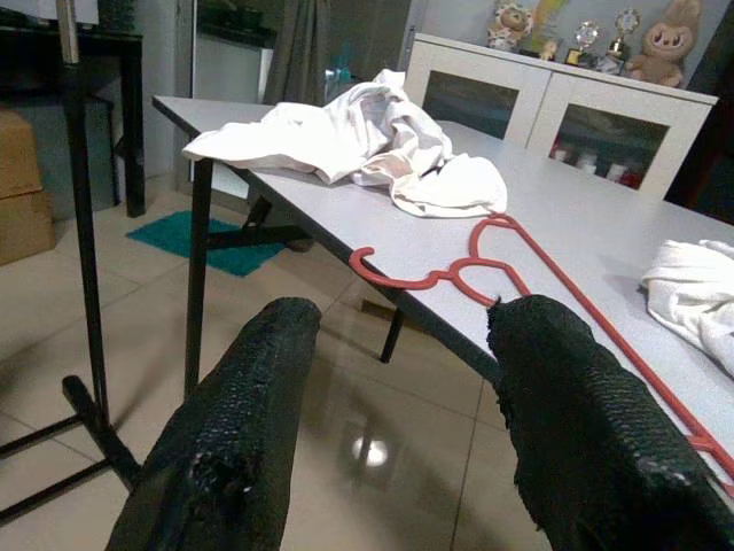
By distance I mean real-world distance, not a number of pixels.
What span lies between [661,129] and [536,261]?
1062 millimetres

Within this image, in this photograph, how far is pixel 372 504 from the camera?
1030 mm

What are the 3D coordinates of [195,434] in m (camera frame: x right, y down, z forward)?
(-0.022, 0.021, 0.059)

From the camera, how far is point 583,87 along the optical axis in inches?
48.53

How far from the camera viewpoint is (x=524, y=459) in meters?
0.084

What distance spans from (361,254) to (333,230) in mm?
47

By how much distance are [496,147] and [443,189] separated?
1.652 ft

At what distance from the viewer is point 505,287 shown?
1.238 ft

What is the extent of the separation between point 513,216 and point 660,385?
1.023 ft

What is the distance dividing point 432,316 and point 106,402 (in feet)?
3.090

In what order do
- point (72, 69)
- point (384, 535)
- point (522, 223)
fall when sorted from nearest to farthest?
point (522, 223), point (72, 69), point (384, 535)

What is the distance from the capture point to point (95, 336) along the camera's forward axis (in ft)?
3.005

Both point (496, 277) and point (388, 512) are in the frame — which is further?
point (388, 512)

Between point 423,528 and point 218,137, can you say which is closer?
point 218,137

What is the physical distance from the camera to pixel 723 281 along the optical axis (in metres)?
0.365

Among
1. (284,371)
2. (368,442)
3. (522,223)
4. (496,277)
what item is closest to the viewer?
(284,371)

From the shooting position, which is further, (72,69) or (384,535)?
(384,535)

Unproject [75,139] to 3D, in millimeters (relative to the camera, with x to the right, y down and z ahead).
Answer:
(-473, -214, 751)

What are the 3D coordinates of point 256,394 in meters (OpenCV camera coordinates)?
(-0.016, 0.018, 0.066)

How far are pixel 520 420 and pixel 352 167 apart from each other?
49.7 centimetres

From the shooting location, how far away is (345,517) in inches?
38.94

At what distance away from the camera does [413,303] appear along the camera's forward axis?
0.339m

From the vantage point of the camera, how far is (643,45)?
1368 millimetres
